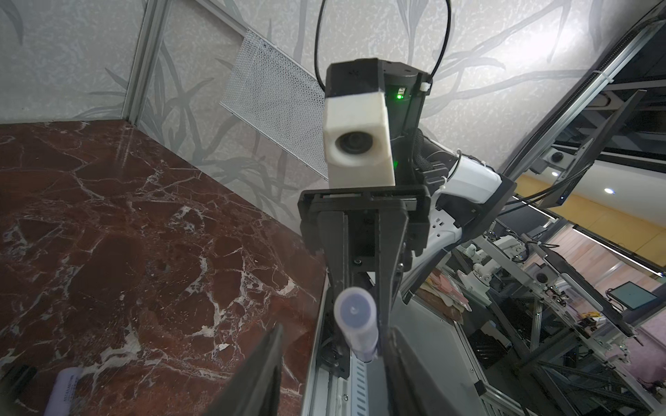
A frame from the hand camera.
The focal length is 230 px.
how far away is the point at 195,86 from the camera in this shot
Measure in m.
0.690 metres
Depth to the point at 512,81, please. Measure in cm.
61.1 centimetres
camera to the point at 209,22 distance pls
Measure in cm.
63.0 centimetres
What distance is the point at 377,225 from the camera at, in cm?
15.7 centimetres
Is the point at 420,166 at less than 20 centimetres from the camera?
nope
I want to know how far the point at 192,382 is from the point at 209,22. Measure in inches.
30.3 inches
